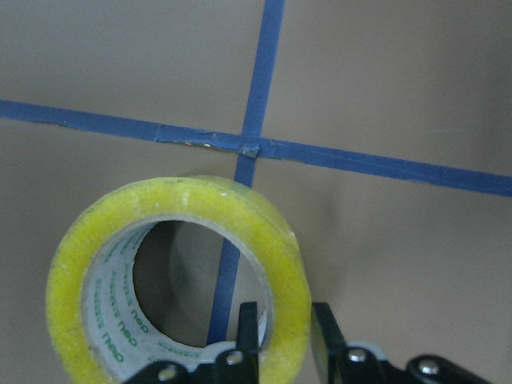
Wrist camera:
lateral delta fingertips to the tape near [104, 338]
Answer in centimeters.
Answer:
left by 8.1 cm
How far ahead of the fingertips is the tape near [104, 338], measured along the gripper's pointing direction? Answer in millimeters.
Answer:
6 mm
